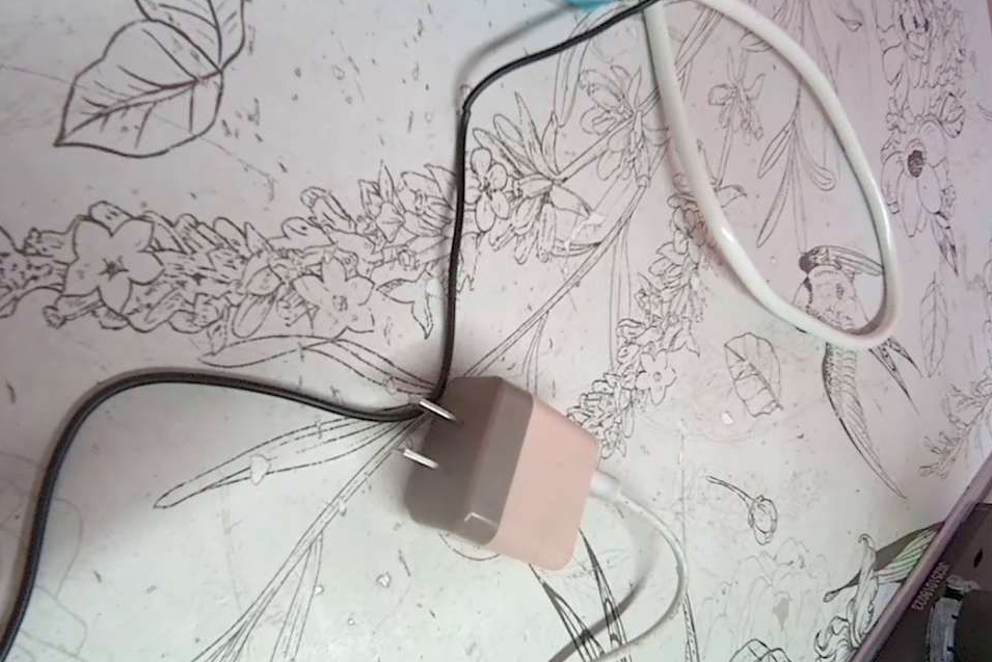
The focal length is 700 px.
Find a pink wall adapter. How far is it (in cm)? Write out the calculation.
Location: (506, 458)
Opposite edges: (425, 437), (586, 499)
Span in pixels = √((586 - 425)² + (499 - 437)²) = 173 px
True span ≈ 4.9 cm
Depth = focal length · true span / span in pixels = 700 · 4.9 / 173 = 19.8 cm
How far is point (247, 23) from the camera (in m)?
0.17
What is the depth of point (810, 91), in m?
0.34
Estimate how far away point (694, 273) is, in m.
0.28
